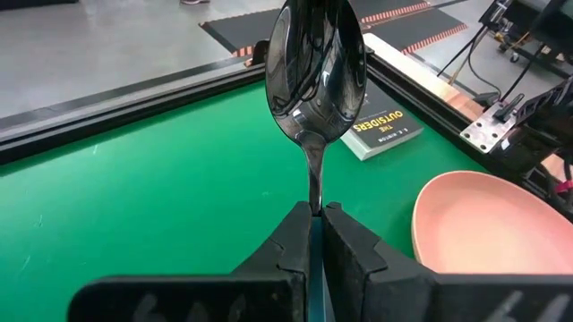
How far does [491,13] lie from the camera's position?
0.81 meters

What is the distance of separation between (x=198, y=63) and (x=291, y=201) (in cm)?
183.5

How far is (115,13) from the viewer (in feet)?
7.06

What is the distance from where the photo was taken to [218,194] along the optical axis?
339 millimetres

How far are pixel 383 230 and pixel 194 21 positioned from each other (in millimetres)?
2428

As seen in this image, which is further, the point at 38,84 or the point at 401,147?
the point at 38,84

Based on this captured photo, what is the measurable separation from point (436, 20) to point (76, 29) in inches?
138.02

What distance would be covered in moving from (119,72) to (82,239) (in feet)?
5.86

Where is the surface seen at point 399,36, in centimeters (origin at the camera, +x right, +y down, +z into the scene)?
(108.9, -125.7, 282.9)

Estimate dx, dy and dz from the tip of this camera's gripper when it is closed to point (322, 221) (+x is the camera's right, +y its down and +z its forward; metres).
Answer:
(0.001, -0.001, -0.018)

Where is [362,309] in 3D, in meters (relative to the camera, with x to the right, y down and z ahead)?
(0.015, 0.031, 0.061)

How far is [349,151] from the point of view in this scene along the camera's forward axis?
0.43 metres

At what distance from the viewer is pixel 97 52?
5.986 feet

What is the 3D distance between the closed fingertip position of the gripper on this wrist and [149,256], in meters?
0.24

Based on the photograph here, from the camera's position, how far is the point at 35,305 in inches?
9.53

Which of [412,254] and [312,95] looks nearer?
[312,95]

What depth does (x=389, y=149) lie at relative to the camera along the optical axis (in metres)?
0.45

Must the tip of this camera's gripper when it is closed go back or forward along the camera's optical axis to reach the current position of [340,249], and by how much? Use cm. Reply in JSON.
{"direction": "back", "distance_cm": 3.5}

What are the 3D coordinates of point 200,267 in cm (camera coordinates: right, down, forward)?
(-8.7, 10.2, 28.3)

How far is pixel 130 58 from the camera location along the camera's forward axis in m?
1.84

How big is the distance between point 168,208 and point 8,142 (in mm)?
190

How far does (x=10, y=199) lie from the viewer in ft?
0.96

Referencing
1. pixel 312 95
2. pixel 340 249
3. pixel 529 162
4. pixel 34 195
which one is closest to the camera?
pixel 340 249

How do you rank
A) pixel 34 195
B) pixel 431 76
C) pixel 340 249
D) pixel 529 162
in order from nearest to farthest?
pixel 340 249 < pixel 34 195 < pixel 529 162 < pixel 431 76

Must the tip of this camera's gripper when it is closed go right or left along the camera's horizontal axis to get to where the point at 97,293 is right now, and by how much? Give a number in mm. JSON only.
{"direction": "left", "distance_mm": 34}

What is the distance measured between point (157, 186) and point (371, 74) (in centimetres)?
43.1

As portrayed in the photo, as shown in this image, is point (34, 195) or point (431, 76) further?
point (431, 76)
